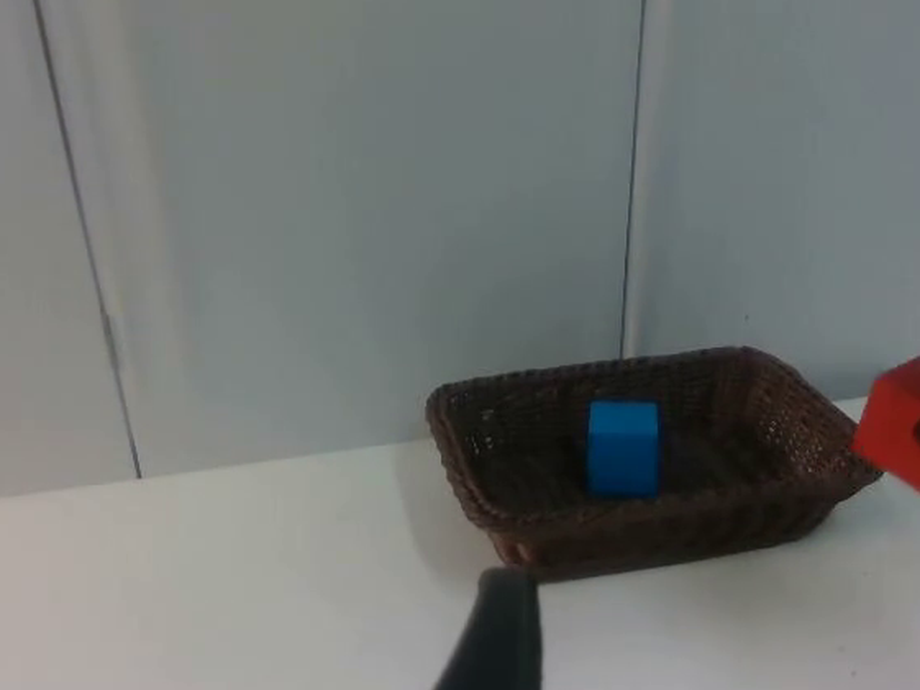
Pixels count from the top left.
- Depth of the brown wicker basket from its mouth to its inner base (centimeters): 5.8
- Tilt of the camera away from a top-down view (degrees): 62
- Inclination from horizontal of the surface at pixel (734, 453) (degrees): 2
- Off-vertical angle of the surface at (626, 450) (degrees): 3
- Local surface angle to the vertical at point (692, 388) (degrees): 14
